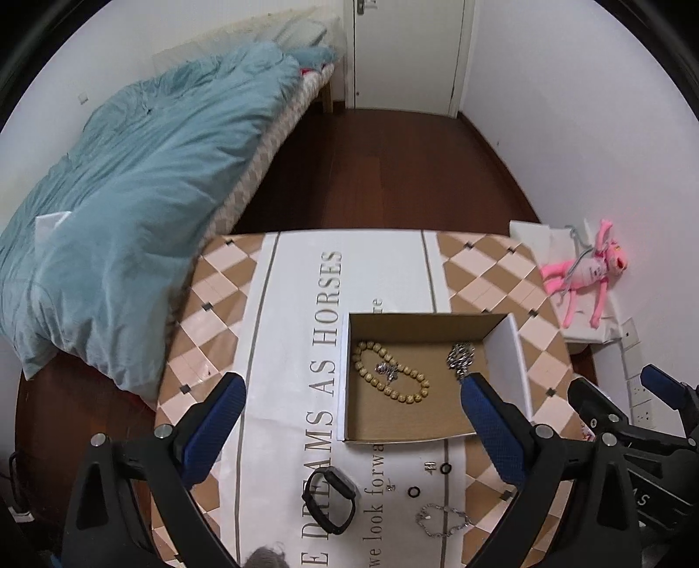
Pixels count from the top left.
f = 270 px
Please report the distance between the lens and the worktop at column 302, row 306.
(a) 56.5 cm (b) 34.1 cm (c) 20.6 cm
b
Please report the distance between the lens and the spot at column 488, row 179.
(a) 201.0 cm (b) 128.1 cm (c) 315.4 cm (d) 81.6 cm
b
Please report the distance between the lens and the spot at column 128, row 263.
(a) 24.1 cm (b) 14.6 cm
a
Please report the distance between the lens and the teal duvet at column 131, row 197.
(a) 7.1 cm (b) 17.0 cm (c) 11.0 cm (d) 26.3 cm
d
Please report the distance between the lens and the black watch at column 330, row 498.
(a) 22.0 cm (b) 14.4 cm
a
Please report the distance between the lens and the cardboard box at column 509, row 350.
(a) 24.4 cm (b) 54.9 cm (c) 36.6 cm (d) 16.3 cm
a
